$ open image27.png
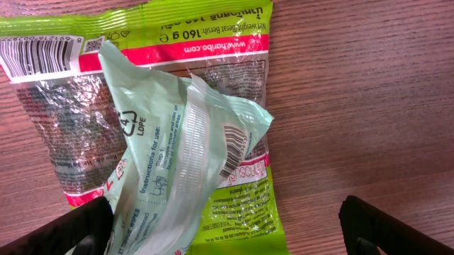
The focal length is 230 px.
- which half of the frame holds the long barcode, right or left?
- left
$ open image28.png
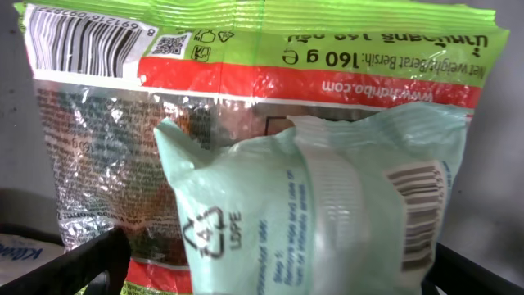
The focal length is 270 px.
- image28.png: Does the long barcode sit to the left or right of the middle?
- right
